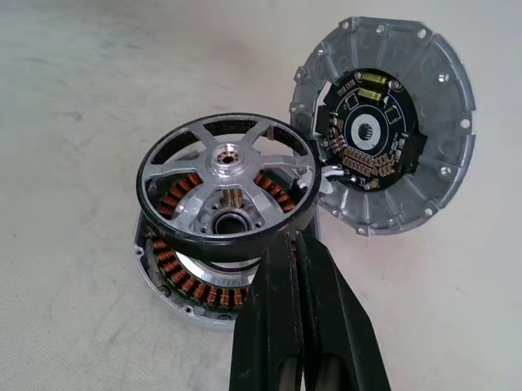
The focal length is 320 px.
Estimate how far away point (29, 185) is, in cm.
17.5
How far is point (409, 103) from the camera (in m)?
0.121
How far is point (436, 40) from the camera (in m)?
0.105
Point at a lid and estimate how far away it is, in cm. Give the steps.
Position in the image: (383, 101)
Edges: (350, 17), (422, 223)
Size in the image = √((422 - 350)² + (223 - 17)²) = 218 px
Physical size ≈ 8.4 cm
Distance = focal length · physical size / size in the image = 320 · 8.4 / 218 = 12.3 cm
